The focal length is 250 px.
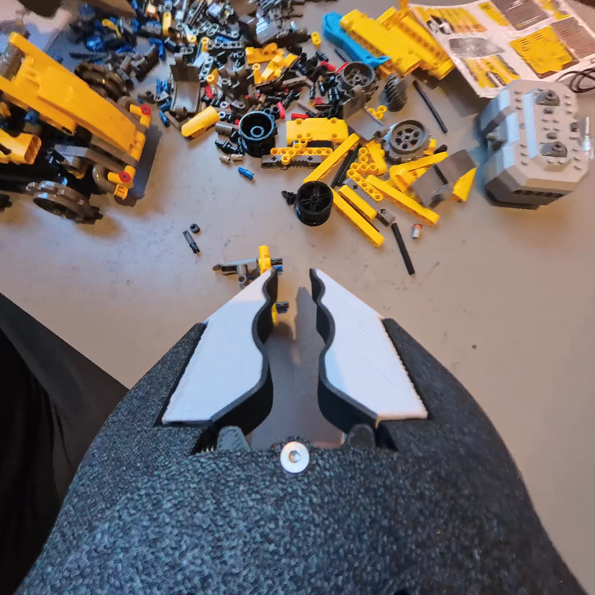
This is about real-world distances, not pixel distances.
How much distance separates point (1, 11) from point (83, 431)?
450 millimetres

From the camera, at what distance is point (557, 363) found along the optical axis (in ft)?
0.633

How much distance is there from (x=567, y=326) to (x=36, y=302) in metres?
0.426

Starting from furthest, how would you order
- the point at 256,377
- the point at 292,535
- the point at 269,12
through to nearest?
the point at 269,12 > the point at 256,377 > the point at 292,535

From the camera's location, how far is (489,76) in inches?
9.44

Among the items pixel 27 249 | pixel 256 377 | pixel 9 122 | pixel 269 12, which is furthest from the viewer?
pixel 269 12

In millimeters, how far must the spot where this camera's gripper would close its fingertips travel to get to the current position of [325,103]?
195

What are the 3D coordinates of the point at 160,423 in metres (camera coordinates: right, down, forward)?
(-0.034, 0.031, 0.062)

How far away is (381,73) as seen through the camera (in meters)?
0.249

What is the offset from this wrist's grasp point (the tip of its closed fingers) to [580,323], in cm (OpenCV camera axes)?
(22.6, 3.5, 4.7)

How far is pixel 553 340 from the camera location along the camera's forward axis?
19.7 centimetres

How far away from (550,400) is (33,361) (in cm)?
47.7

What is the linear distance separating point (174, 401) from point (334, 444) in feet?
0.494

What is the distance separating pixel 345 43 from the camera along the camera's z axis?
250 millimetres

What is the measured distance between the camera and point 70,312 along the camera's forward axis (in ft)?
0.656

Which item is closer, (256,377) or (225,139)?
(256,377)

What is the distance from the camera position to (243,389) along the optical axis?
70 millimetres

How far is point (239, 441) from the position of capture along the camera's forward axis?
0.057 m

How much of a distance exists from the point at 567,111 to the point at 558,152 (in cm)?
4.7

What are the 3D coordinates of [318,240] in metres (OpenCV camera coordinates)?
(0.018, -0.049, 0.215)

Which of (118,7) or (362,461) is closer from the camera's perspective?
(362,461)

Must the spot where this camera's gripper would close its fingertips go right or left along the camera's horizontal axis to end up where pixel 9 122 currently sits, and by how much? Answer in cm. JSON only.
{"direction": "left", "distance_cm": 21.0}

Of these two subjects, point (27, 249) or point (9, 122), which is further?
point (27, 249)

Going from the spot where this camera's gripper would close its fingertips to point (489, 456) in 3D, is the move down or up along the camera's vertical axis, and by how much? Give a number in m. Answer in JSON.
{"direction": "down", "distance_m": 0.050}

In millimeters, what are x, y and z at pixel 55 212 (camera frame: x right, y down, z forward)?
(-190, -67, 196)

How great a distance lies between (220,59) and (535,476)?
44.7cm

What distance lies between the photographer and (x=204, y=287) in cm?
20.6
